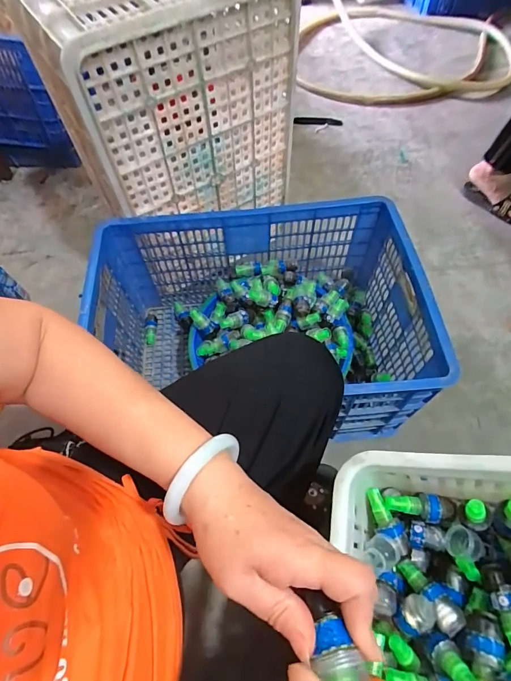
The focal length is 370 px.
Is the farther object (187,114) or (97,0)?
(187,114)

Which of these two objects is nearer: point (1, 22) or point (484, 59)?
point (1, 22)

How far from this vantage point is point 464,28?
1737 mm

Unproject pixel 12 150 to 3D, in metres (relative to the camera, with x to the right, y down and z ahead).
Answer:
(-0.810, -0.633, 1.237)

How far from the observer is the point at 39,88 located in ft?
3.486

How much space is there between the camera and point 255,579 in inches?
8.32

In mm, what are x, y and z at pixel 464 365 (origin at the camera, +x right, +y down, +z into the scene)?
(533, 64, 948)

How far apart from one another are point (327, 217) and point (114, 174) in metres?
0.426

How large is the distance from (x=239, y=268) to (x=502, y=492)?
2.199 ft

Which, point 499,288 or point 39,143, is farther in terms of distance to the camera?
point 39,143

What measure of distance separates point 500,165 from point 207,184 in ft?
2.908

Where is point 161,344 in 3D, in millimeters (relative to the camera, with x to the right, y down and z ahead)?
(-245, 11, 971)

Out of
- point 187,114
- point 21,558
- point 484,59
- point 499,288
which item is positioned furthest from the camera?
point 484,59

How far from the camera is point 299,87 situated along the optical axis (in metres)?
1.409

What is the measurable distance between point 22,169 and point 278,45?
3.578 ft

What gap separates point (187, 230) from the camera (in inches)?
30.77

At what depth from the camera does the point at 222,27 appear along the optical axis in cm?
59.0

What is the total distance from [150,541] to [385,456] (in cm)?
23.7

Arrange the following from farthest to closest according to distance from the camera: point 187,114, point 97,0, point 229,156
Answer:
point 229,156 > point 187,114 > point 97,0

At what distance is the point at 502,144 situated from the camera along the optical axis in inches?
42.51

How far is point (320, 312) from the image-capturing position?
79.0cm

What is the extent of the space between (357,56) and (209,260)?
4.743 ft

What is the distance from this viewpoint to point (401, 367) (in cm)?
77.0
